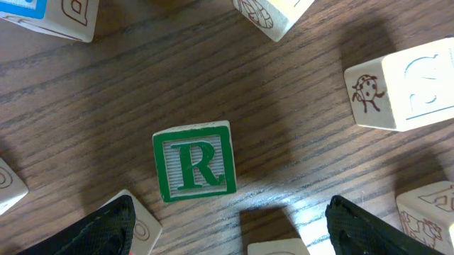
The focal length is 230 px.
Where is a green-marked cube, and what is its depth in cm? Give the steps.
Location: (193, 147)
Edges: (156, 166), (232, 156)
Size in the image = sqrt((232 - 156)^2 + (166 - 156)^2) = 77 px
Physical size: about 3.0 cm
Depth = focal length * physical size / size in the image = 230 * 3.0 / 77 = 9.0 cm
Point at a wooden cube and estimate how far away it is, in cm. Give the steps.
Location: (399, 85)
Edges: (397, 52), (417, 127)
Size in the image = sqrt((417 - 397)^2 + (127 - 52)^2) = 78 px
Physical size: about 3.0 cm
Depth = focal length * physical size / size in the image = 230 * 3.0 / 78 = 8.8 cm
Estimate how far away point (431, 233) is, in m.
0.102
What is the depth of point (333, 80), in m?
0.116
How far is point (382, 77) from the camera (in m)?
0.088
